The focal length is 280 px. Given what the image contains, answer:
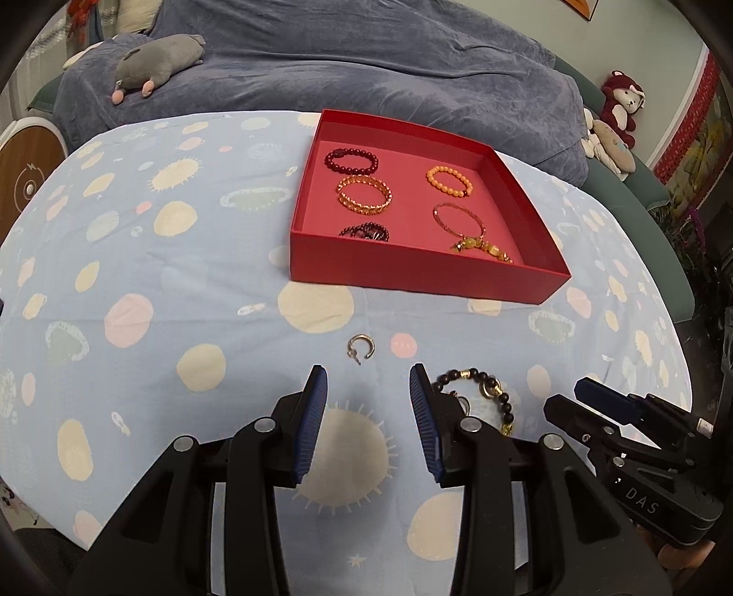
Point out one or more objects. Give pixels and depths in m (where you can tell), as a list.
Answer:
- orange bead bracelet (449, 182)
- red tray (425, 271): 0.199 m
- spotted tablecloth (137, 256): 0.184 m
- dark red bead bracelet (351, 161)

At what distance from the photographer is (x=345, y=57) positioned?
0.834 metres

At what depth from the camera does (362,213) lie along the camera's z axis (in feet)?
0.856

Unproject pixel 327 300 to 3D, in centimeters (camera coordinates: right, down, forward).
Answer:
(-2.8, 0.2, 20.3)

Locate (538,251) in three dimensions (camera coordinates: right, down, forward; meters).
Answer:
(0.180, -0.049, 0.254)

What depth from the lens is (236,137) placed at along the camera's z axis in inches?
12.26

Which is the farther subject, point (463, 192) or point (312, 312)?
point (463, 192)

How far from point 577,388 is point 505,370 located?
6.3 centimetres

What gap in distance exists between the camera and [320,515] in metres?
0.124

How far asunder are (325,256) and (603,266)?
1.449 ft

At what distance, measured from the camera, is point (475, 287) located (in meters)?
0.219

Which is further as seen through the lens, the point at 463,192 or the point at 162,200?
the point at 463,192

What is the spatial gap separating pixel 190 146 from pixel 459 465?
16.78 inches

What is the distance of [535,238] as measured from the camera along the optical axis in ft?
0.850

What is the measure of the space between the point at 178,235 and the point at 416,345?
22.2cm

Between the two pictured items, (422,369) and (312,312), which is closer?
(422,369)

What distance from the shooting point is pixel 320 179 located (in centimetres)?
28.1

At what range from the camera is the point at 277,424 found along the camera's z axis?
7.8 cm
